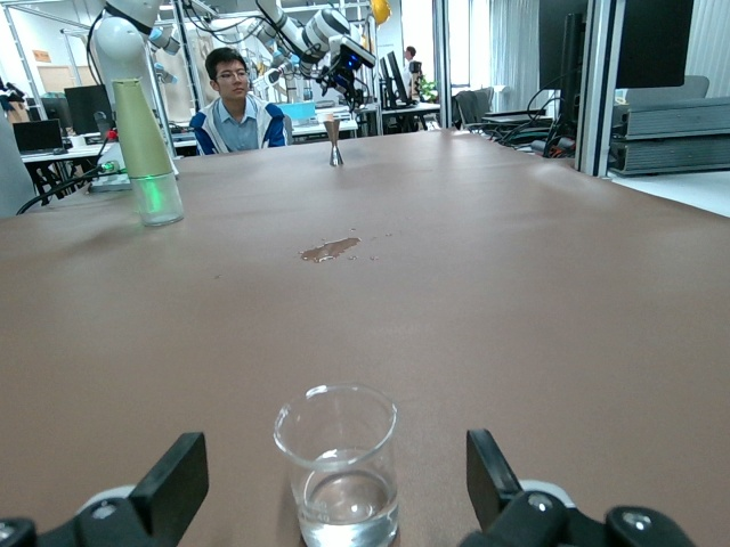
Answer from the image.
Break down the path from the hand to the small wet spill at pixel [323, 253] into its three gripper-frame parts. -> Left 40 mm / up 42 mm / forward 392 mm
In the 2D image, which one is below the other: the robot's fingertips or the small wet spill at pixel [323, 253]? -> The robot's fingertips
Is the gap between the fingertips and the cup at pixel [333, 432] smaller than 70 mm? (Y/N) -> N
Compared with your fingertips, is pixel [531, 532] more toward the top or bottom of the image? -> Bottom
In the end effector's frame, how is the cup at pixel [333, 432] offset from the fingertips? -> Left 7 mm / down 37 mm / forward 79 mm
